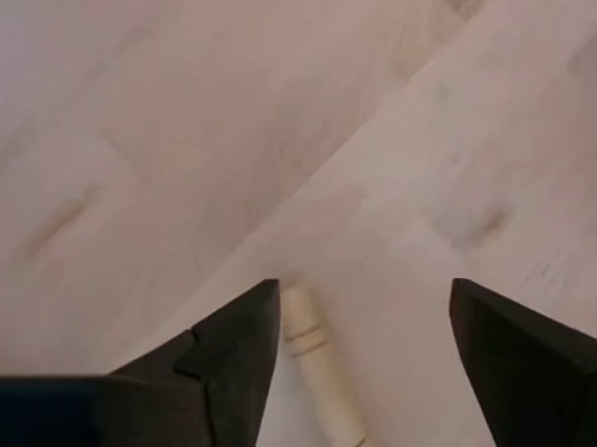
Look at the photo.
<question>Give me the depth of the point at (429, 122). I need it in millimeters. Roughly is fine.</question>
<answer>180 millimetres.</answer>
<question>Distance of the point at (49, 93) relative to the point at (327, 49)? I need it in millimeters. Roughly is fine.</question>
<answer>130 millimetres.</answer>
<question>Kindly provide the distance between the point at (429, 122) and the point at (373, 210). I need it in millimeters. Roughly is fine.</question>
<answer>48 millimetres.</answer>
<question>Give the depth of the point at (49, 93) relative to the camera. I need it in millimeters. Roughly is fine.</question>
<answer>193 millimetres.</answer>
